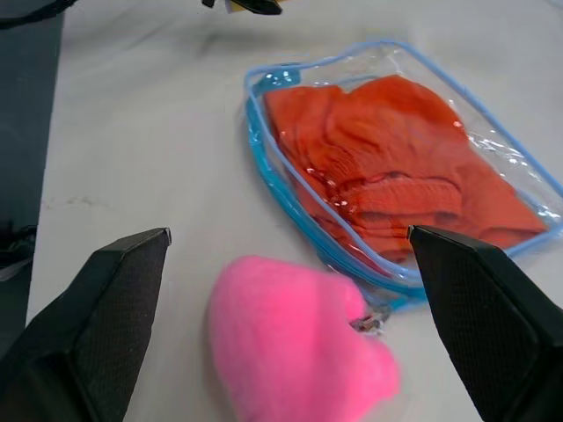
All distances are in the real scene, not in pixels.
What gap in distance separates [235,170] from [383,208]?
11.6 cm

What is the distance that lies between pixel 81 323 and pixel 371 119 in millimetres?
262

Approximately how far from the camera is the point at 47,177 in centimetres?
26.0

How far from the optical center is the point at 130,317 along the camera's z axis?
7.3 centimetres

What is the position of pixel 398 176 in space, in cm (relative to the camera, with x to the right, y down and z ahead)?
(8.6, -2.5, 24.6)

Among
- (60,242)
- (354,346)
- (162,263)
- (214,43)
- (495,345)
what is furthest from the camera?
(214,43)

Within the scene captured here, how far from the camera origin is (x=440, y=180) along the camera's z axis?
0.251 m

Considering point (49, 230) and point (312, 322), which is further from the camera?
point (49, 230)

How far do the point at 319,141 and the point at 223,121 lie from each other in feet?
0.307

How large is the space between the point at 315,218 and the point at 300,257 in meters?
0.028

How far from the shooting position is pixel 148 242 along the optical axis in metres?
0.086

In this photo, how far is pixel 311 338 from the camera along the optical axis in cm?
14.4

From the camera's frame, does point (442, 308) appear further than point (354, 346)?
No

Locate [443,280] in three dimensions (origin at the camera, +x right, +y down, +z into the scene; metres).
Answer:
(0.040, 0.017, 0.083)

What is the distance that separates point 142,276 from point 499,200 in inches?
10.95

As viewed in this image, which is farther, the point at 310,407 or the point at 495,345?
the point at 310,407

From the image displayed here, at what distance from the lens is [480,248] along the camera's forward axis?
7.5 cm

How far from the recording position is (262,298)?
15.5 cm

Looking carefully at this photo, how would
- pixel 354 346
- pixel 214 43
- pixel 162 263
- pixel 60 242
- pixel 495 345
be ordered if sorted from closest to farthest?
1. pixel 495 345
2. pixel 162 263
3. pixel 354 346
4. pixel 60 242
5. pixel 214 43

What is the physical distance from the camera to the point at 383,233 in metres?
0.222

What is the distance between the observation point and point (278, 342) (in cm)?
14.2

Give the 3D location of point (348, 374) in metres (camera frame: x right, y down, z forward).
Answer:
(0.029, 0.066, 0.139)

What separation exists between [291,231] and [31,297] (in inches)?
6.47
